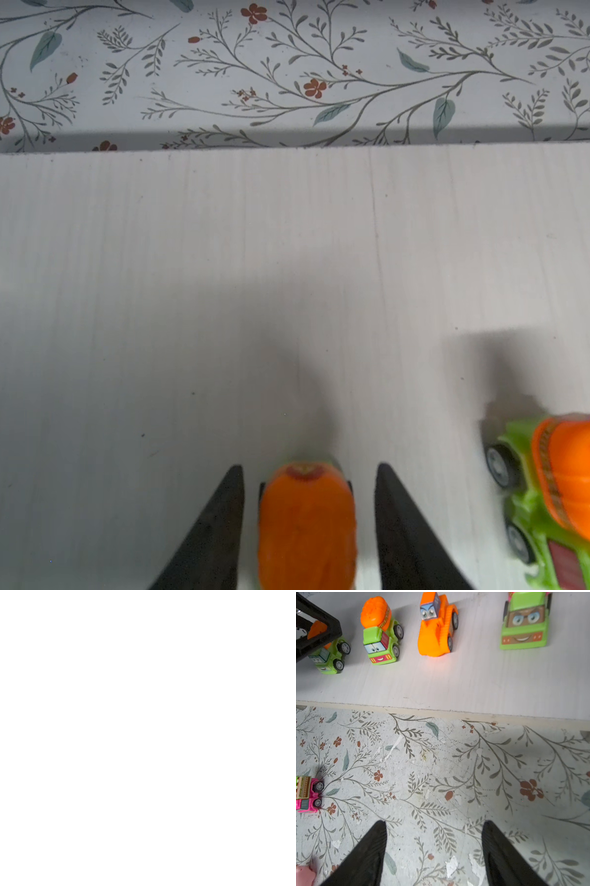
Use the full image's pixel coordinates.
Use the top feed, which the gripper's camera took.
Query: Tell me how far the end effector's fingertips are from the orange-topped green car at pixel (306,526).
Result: 0.014 m
